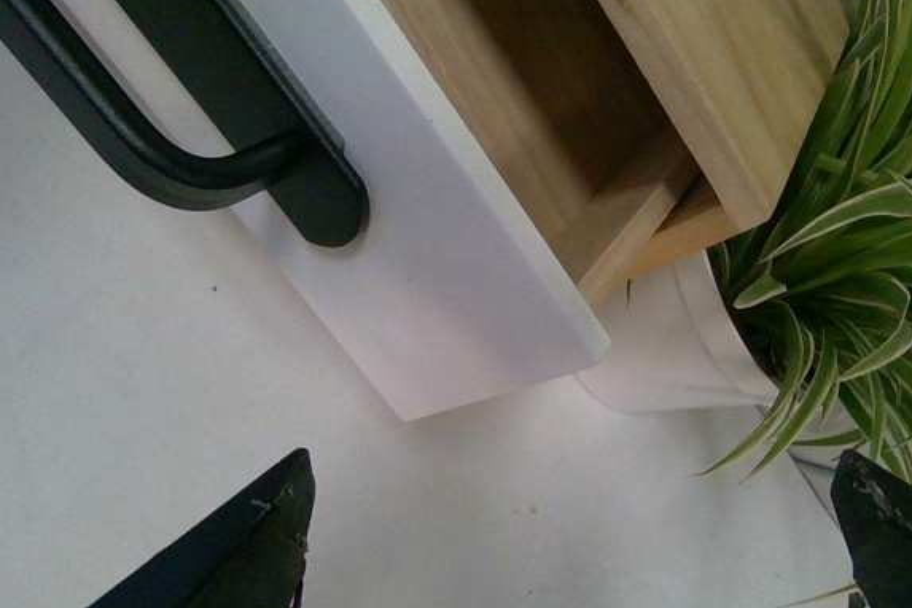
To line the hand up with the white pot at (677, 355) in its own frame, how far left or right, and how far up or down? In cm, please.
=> 8.7 centimeters right, 12.9 centimeters down
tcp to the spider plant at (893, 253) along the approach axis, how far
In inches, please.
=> 7.0 inches
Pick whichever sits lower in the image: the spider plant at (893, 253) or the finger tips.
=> the finger tips
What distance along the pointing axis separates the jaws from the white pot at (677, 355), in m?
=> 0.232 meters
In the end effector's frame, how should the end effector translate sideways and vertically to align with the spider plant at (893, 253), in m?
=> 0.159 meters right, 0.041 meters down
